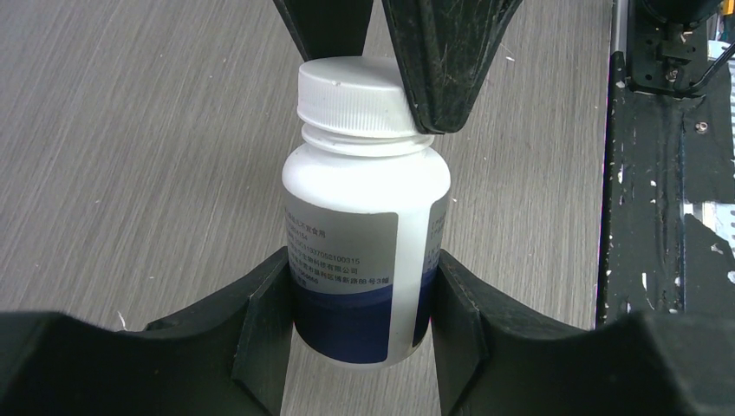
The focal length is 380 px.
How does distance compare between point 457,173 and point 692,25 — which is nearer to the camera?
point 457,173

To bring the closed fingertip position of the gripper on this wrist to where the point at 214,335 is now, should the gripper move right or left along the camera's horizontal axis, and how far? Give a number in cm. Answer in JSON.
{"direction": "left", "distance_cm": 2.4}

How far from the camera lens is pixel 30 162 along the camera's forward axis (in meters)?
0.339

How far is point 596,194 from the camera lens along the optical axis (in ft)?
1.083

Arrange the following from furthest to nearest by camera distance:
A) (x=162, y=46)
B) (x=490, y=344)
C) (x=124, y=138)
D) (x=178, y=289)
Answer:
1. (x=162, y=46)
2. (x=124, y=138)
3. (x=178, y=289)
4. (x=490, y=344)

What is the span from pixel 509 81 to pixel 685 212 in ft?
0.630

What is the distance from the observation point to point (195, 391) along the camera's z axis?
2.39 inches

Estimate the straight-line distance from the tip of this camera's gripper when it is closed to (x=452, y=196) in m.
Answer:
0.200

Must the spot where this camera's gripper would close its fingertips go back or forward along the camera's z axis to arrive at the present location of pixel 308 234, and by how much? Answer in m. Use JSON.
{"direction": "back", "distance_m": 0.044}

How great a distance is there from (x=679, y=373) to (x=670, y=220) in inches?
14.62

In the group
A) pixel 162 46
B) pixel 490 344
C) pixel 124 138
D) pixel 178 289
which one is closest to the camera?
pixel 490 344

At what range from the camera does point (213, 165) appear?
339 mm

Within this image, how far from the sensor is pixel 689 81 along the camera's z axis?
13.70 inches

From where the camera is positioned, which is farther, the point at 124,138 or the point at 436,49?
the point at 124,138

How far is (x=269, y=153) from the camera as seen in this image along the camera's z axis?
0.342 meters

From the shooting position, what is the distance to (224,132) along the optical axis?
1.141 ft

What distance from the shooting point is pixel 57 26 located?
1.244ft

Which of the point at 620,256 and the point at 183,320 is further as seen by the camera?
the point at 620,256

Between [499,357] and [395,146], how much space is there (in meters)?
0.055

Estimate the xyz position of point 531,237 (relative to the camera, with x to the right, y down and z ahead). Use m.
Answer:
(0.141, 0.024, 0.321)

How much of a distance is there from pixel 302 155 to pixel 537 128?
30.6cm

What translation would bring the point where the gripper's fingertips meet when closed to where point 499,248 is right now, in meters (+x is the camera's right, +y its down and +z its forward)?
(0.116, 0.015, 0.169)

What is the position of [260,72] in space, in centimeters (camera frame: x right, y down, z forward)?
(-10.5, -13.4, 36.6)

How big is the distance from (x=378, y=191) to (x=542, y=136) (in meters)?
0.301

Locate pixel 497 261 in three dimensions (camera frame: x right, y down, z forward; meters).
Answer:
(0.110, 0.044, 0.315)

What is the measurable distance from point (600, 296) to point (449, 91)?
300 millimetres

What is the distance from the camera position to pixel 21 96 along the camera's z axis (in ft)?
1.171
